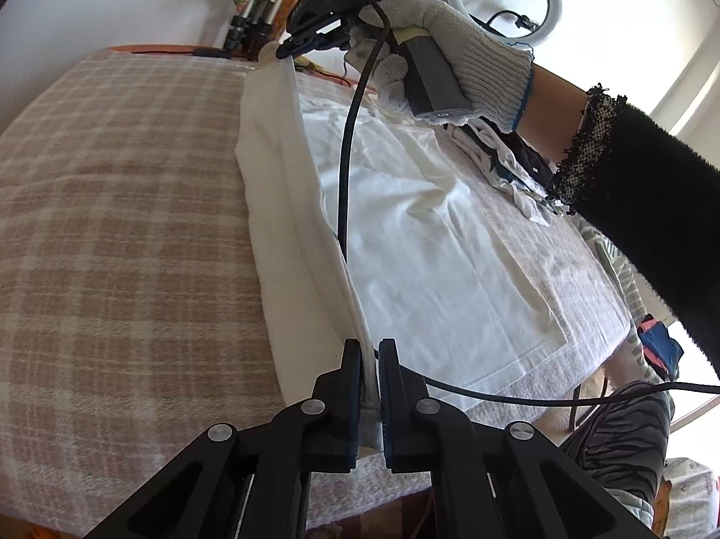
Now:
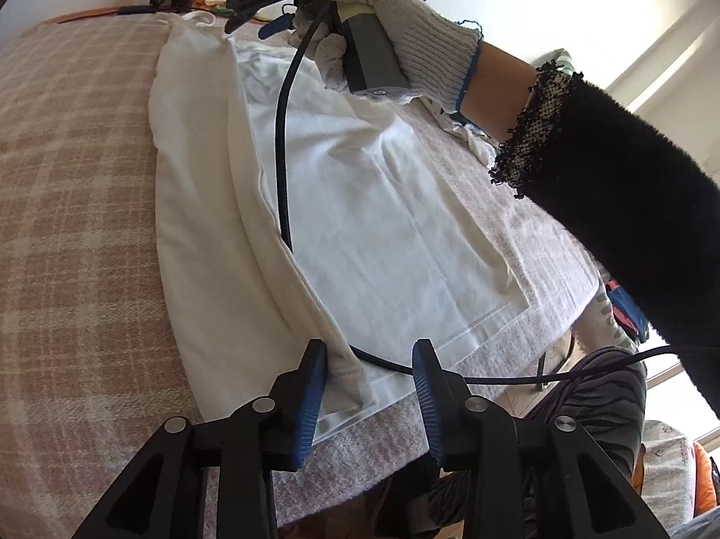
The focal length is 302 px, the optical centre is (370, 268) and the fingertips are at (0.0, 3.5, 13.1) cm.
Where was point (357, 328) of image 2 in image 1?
[439, 353]
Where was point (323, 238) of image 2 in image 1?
[412, 283]
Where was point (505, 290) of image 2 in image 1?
[546, 329]
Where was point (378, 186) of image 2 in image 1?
[447, 241]
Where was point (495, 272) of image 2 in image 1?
[538, 314]
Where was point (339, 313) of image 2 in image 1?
[427, 343]
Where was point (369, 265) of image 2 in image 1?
[445, 306]
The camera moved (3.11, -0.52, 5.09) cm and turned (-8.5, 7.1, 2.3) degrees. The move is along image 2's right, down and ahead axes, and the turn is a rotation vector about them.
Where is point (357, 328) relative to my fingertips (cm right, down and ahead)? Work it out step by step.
Match in image 1: (439, 353)
Lens distortion: too large to triangulate
Estimated depth ≈ 15.8 cm
Right of the camera = (x - centre x) · depth / focal length = (357 - 370) · 15.8 / 302 = -0.7 cm
Down from the camera = (y - centre y) · depth / focal length = (328 - 268) · 15.8 / 302 = 3.1 cm
From the fingertips = (right, down, depth) - fingertips = (-0.7, 3.1, 15.8) - (0.0, 3.5, 13.1) = (-0.7, -0.4, 2.7) cm
Between the fingers? no
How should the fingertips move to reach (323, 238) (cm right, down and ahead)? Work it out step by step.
Match in image 1: (412, 283)
Lens distortion: small
Corrected for the turn = (412, 283) rotated by (8.5, -7.1, -2.3) degrees = (374, 237)
Parallax in x = 374 - 323 = 51 px
Pixels from centre = 374 - 370 = 4 px
Depth = (focal length · move right - pixels from centre · move ahead) / parallax = (302 · 3.11 - 4 · 5.09) / 51 = (939.22 - 20.36) / 51 = 918.86 / 51 = 18.0 cm
Right of the camera = (x - centre x) · depth / focal length = (323 - 370) · 18.0 / 302 = -2.8 cm
Down from the camera = (y - centre y) · depth / focal length = (238 - 268) · 18.0 / 302 = -1.8 cm
From the fingertips = (right, down, depth) - fingertips = (-2.8, -1.8, 18.0) - (0.0, 3.5, 13.1) = (-2.8, -5.3, 4.9) cm
Between the fingers? no
